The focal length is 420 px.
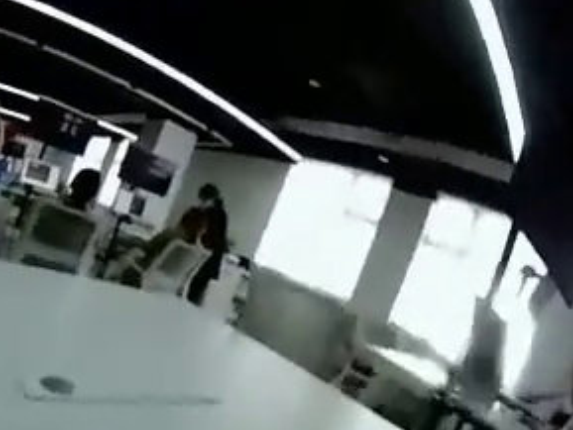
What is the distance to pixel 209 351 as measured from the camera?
766 mm

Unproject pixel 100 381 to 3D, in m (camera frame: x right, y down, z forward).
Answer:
(-0.218, 0.193, 0.430)

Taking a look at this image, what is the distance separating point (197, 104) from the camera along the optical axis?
5588 millimetres

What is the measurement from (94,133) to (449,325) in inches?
161.11

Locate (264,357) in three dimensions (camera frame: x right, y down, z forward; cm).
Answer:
(-4.4, 31.9, 90.6)

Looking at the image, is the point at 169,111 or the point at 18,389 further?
the point at 169,111

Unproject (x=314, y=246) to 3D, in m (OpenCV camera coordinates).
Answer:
(0.367, 0.410, 5.583)

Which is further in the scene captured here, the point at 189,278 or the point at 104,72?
the point at 104,72

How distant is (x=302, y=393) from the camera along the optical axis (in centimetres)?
75.0

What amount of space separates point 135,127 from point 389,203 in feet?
13.58

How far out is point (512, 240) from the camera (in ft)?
3.44

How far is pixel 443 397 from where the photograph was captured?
87.6 cm

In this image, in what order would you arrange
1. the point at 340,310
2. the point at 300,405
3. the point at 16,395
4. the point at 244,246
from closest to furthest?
the point at 16,395, the point at 300,405, the point at 340,310, the point at 244,246

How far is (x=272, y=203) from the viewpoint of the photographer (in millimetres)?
6094

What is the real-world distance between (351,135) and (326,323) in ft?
11.20

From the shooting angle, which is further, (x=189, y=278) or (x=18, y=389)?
(x=189, y=278)

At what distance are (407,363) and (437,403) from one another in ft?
4.97

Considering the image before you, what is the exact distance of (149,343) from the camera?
25.72 inches

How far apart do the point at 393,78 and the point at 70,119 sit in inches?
107.80

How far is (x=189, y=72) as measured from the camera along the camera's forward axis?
14.132 feet

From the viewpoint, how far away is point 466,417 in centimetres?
80.2

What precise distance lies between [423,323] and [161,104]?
14.797 ft

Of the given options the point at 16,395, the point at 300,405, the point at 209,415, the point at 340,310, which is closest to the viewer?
the point at 16,395
